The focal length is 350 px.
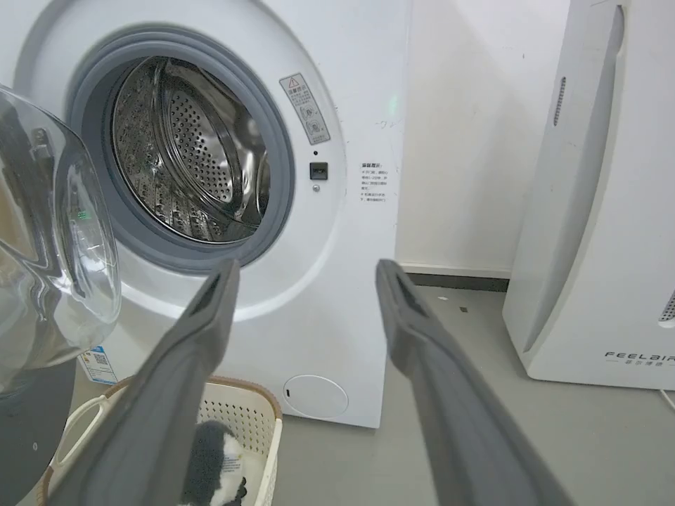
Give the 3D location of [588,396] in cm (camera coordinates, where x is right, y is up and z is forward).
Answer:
(49.2, -28.2, 71.5)

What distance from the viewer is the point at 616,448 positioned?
24.24 inches

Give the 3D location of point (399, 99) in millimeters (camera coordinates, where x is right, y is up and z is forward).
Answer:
(63, 158, 359)

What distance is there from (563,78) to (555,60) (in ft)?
0.65

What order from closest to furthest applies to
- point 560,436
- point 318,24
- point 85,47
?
1. point 318,24
2. point 85,47
3. point 560,436

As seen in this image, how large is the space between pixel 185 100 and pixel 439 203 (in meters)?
0.67

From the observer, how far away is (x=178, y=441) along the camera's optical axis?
0.212 feet

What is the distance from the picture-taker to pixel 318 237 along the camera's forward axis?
0.47 metres

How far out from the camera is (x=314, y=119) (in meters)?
0.40

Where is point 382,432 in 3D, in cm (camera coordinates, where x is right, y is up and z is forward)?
(8.1, -32.7, 63.8)

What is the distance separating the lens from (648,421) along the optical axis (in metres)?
0.66

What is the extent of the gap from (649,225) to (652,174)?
0.260 ft

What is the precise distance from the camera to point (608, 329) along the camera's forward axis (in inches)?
25.32

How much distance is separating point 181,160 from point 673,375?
3.713 feet

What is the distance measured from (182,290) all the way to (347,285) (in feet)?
0.90

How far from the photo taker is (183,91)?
75.2cm

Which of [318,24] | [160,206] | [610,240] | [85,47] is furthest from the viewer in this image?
[160,206]

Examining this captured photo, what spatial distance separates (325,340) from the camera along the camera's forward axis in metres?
0.53

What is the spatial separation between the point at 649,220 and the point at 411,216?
19.30 inches

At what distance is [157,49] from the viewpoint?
1.233ft

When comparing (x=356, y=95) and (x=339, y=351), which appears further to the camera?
(x=339, y=351)

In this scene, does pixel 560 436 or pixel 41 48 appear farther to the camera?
pixel 560 436

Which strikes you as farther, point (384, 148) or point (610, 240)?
point (610, 240)
